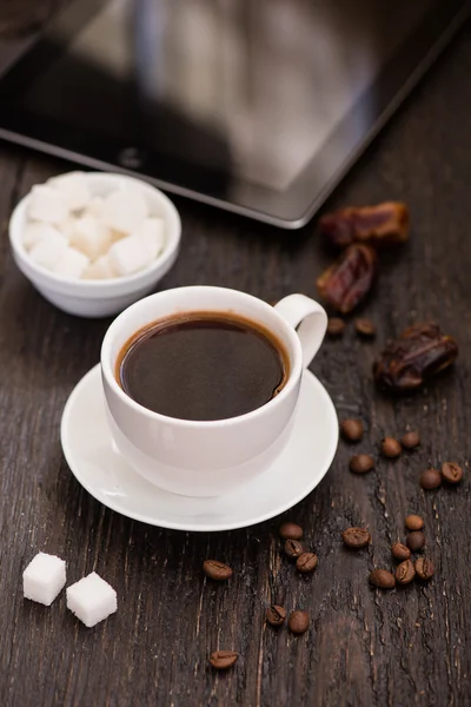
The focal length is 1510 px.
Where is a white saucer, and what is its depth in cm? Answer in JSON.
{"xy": [185, 509], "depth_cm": 74.6}
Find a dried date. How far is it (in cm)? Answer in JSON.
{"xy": [367, 225], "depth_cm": 93.7}
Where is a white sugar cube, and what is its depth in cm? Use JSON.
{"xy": [44, 579], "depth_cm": 72.2}
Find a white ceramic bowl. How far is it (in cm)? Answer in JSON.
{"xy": [100, 288], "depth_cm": 84.7}
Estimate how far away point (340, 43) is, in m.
1.087
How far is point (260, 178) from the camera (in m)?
0.955
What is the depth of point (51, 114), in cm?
100.0
